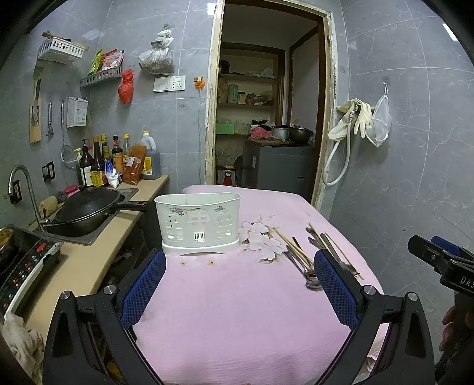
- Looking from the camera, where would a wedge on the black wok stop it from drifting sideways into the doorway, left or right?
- Right.
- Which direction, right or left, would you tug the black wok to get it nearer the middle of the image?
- Right.
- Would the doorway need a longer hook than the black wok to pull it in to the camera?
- Yes.
